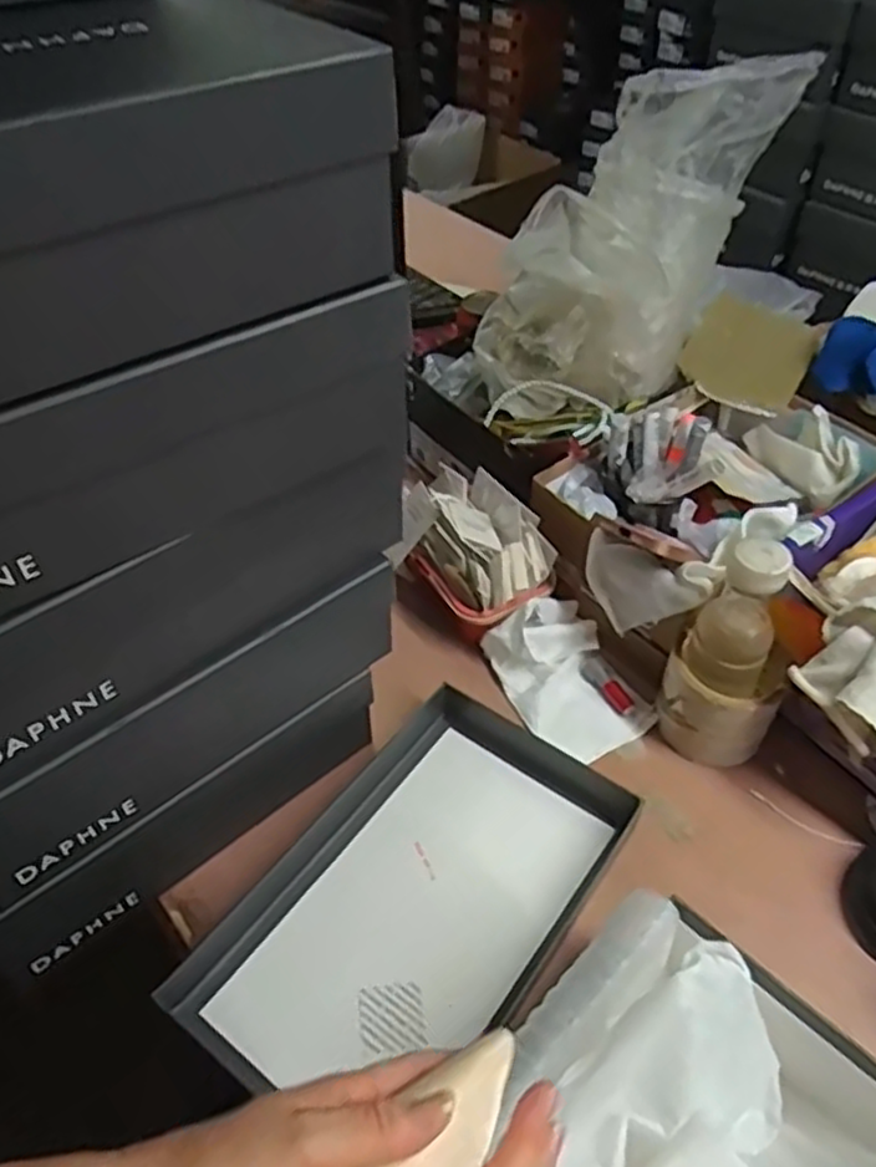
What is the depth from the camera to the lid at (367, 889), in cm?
58.0
